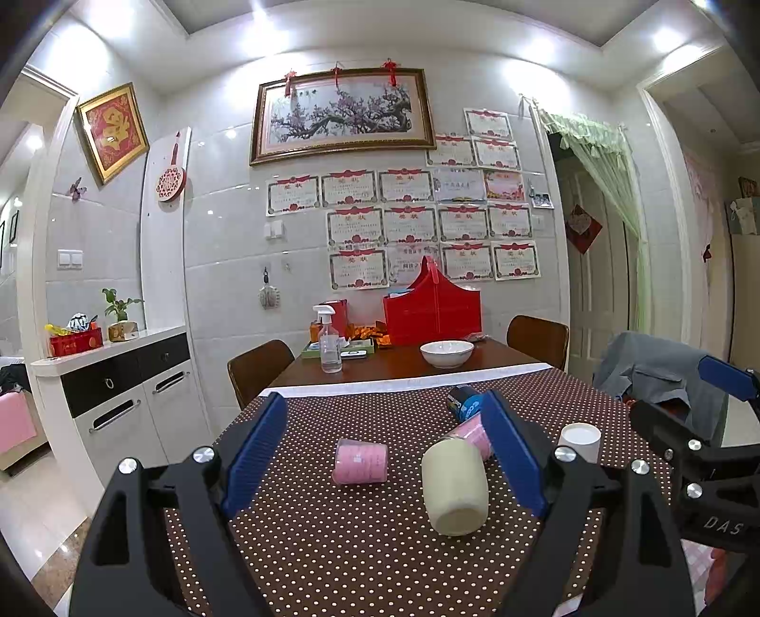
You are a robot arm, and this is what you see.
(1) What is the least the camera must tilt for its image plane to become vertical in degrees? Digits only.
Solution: 6
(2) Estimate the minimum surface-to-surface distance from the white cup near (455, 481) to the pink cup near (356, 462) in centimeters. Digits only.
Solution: 5.6
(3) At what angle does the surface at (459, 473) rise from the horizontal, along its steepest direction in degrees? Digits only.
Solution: 10
